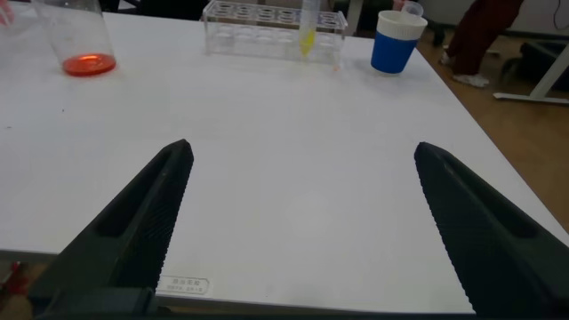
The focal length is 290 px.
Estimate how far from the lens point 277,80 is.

about 46.4 centimetres

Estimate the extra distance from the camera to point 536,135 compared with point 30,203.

about 148.4 centimetres

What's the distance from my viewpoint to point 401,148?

about 36.1 centimetres

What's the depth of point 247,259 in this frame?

about 23.7 centimetres

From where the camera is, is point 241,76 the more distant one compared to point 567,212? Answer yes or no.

no

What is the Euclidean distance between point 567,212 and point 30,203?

about 186.1 centimetres

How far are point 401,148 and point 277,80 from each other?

about 22.0 centimetres

